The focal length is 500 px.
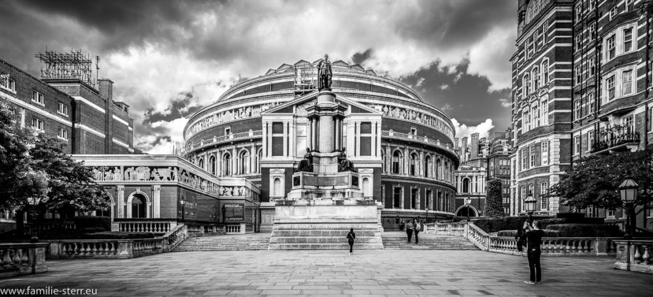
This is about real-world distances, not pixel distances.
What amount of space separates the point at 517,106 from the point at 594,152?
17222 millimetres

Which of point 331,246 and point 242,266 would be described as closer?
point 242,266

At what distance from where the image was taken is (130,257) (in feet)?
85.2

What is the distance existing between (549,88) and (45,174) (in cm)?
4376

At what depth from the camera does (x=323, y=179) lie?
35.0 metres

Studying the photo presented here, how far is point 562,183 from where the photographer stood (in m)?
35.0

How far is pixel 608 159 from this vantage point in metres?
32.8

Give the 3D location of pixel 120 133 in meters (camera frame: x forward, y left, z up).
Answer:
(73.50, 30.59, 2.22)

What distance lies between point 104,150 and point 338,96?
108 feet

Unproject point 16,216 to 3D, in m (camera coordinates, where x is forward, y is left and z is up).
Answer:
(32.66, 20.44, -4.47)

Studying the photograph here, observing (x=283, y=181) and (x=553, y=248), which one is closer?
(x=553, y=248)

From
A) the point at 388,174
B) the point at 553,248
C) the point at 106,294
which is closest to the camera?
the point at 106,294

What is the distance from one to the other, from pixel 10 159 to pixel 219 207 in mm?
34165

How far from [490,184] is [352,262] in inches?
1601

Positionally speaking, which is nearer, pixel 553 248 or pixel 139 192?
pixel 553 248

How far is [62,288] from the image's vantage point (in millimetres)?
14164

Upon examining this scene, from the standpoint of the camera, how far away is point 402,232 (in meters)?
55.7

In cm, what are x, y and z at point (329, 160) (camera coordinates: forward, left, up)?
(3556, -21, -89)

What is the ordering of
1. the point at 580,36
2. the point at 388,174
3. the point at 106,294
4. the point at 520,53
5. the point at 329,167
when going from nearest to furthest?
the point at 106,294
the point at 329,167
the point at 580,36
the point at 520,53
the point at 388,174

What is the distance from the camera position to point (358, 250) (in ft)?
98.0

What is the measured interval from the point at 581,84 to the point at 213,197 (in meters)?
37.9

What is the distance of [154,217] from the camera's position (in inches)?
1555

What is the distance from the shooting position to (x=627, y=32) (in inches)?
1526
